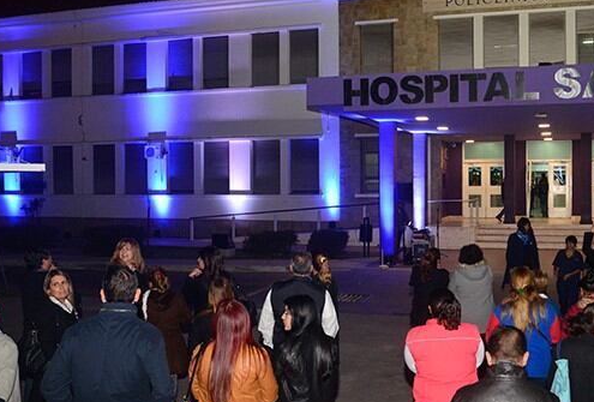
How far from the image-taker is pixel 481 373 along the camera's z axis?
27.5ft

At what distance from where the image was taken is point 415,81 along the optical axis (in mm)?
18056

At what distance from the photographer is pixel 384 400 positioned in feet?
29.6

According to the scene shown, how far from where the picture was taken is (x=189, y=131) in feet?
95.2

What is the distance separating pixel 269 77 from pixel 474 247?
20.9m

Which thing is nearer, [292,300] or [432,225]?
[292,300]

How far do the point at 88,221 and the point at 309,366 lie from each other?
26934mm

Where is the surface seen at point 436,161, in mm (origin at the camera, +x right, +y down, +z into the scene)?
(4996, -1421, 27932)

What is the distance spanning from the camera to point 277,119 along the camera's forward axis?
2789cm

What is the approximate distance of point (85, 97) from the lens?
3080 centimetres

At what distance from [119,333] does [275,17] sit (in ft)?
80.0

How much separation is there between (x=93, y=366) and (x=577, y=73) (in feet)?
48.7

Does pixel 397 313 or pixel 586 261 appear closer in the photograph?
pixel 586 261

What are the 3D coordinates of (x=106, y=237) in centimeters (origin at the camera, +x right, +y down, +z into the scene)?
(-637, 121, 2651)

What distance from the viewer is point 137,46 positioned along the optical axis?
98.6ft

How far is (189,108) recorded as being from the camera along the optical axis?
95.2ft

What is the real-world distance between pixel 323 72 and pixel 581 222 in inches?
400

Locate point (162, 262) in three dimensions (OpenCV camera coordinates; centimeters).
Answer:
(-403, 184, 2371)

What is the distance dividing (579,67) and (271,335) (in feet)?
42.0

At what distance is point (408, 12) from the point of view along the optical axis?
26668 millimetres

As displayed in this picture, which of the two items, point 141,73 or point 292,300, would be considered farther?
point 141,73

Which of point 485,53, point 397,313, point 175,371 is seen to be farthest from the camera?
point 485,53

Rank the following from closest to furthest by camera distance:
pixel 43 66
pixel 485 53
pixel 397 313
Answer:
pixel 397 313 < pixel 485 53 < pixel 43 66
